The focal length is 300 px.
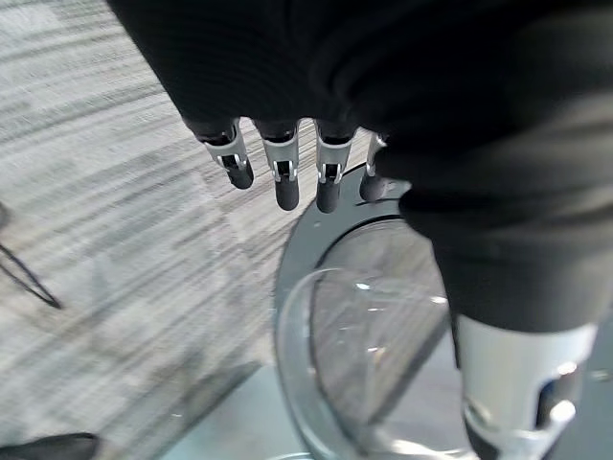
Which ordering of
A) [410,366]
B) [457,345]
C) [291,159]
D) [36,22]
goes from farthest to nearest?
[36,22] > [410,366] > [291,159] > [457,345]

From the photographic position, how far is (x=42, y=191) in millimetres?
415

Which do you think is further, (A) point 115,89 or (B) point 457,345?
(A) point 115,89

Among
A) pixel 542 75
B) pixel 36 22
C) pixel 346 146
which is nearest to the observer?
pixel 542 75

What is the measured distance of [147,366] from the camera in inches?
20.47

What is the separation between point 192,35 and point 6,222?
1.655ft

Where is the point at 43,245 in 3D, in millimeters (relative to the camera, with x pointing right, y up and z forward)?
(-379, 2, 421)

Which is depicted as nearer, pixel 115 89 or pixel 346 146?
pixel 346 146

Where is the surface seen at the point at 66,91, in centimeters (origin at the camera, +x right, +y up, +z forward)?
(-35.0, 22.1, 42.3)

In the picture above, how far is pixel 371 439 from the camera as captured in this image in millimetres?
351

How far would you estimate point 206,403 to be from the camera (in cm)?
58.1

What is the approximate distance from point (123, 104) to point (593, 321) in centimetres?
59.0

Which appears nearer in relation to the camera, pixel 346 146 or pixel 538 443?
pixel 538 443

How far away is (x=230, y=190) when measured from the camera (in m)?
0.592

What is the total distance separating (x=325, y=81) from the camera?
0.064 metres

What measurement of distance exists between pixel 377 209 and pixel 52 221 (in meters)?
0.451

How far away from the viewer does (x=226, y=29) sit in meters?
0.061

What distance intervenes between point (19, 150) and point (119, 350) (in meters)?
0.320

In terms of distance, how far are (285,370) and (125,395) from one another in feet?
0.972

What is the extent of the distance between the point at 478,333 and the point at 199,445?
23.00 inches

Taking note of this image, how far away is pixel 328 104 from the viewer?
80 mm

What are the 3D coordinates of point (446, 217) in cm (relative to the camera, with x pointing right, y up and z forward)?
(2.8, 0.6, 6.2)

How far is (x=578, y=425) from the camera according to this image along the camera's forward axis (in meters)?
0.225
